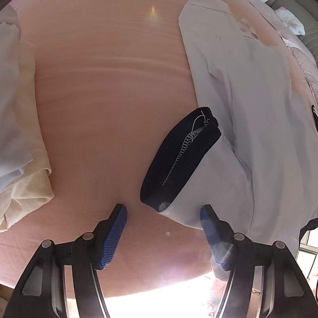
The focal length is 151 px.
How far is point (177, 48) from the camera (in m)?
0.15
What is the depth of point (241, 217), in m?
0.13
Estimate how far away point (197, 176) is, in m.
0.12
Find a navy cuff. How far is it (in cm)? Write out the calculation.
Pixel: (179, 156)
Endpoints: (161, 144), (195, 169)
Size in pixels = √((195 - 161)² + (169 - 144)²) = 42 px
Actual size ≈ 3.7 cm
Distance = focal length · actual size / size in pixels = 151 · 3.7 / 42 = 13.3 cm
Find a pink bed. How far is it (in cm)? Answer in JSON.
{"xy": [106, 102], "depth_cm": 12.2}
